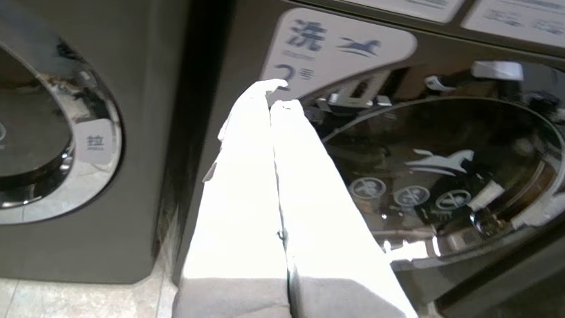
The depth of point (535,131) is 66.3 centimeters.
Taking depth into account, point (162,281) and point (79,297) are 20.5 centimeters apart.
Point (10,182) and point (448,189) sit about 74.2 centimeters from each other.
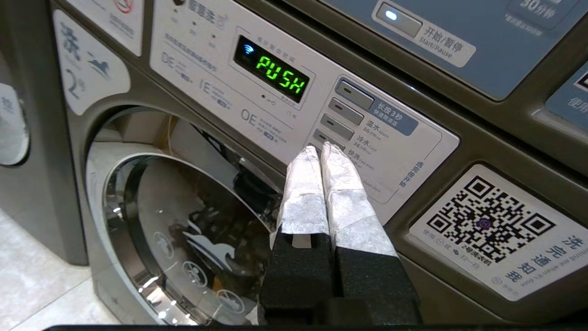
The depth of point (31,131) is 61.1 centimeters.
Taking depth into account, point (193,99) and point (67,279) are 96.3 centimeters apart.
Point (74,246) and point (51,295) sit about 16.2 centimeters from each other.
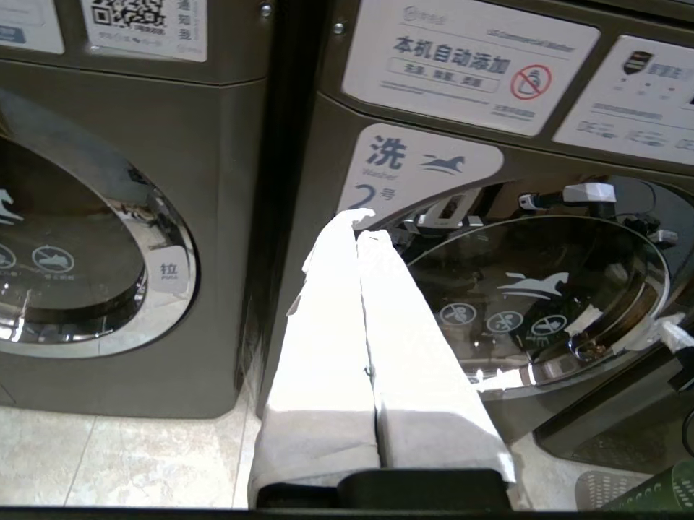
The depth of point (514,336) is 80.4 centimeters.
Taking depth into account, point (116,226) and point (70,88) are 21.0 centimeters apart.
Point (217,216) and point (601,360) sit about 70.2 centimeters from each other.
